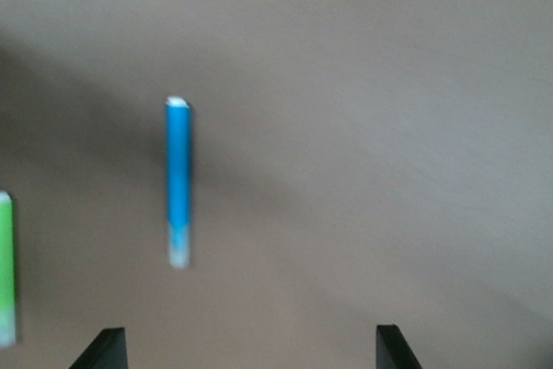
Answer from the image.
Query: How far must I translate sideways so my jaws align with the blue marker @ column 180, row 180? Roughly is fine. Say it as you would aloud.
Result: six centimetres left
Query: what's the forward distance to the blue marker @ column 180, row 180 from the fingertips along the gripper's axis
Roughly is fine. Say it as you would aloud.
Result: sixteen centimetres
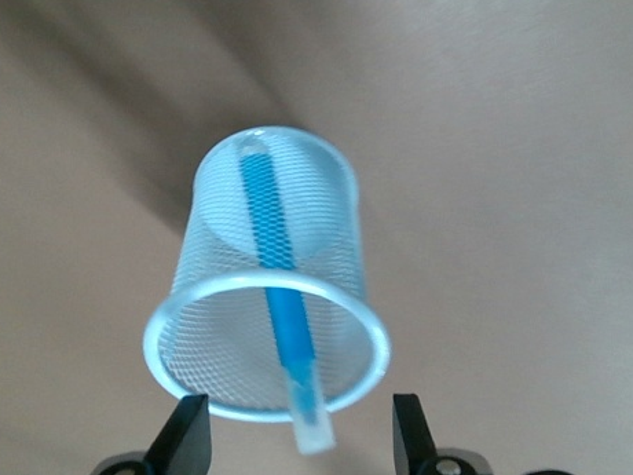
Query: How far must I translate sideways so my jaws align with the blue marker @ column 271, row 237? Roughly is fine. Say it as you would aloud.
Result: one centimetre left
Query: what's the forward distance to the blue marker @ column 271, row 237 from the fingertips along the gripper's axis
Roughly is fine. Say it as you would aloud.
Result: two centimetres
